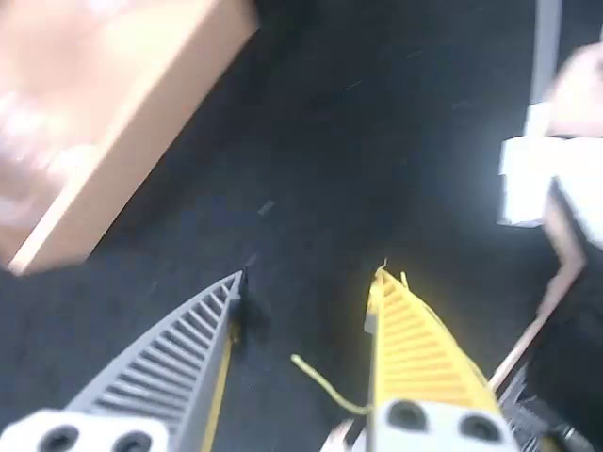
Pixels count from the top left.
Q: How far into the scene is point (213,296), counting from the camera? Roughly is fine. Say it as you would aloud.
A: twelve centimetres
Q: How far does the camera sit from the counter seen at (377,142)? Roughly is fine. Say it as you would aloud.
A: twenty-three centimetres
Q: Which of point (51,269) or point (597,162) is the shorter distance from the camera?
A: point (597,162)
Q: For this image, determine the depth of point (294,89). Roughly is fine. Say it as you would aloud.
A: twenty-four centimetres
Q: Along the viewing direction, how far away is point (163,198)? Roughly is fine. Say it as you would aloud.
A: twenty-five centimetres
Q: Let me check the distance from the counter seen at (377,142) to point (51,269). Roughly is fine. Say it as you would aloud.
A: twenty-one centimetres
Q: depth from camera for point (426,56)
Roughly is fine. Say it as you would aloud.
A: twenty-three centimetres
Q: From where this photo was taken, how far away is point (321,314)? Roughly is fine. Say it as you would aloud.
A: twenty-four centimetres
